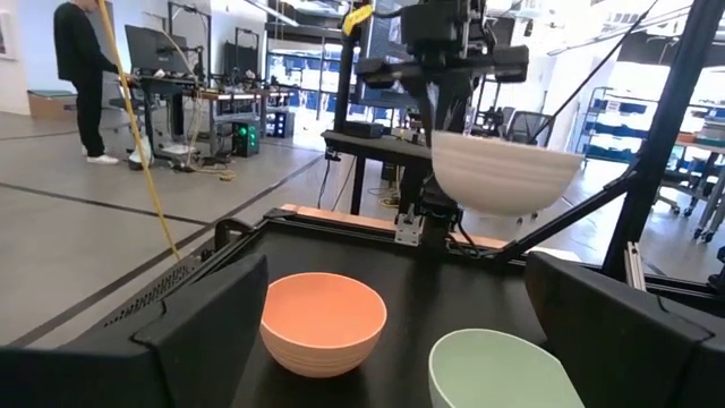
Query: Ignoring left and right, is the mint-green bowl at <492, 372> up or down from the white top bowl at <504, 177> in the picture?
Result: Down
Query: In the photo, does the pink bowl at <325, 312> lie right or left of the white top bowl at <504, 177>?
Result: Left
Query: When the pink bowl at <325, 312> is moved to the mint-green bowl at <492, 372>, does it go right or left in the photo?
Result: Right
Query: The pink bowl at <325, 312> stays put; to reach it, must the white top bowl at <504, 177> move farther from the camera or closer to it?
Result: Farther
Query: Which direction in the image, down or up, should the white top bowl at <504, 177> be moved toward the pink bowl at <325, 312>?
Result: Down
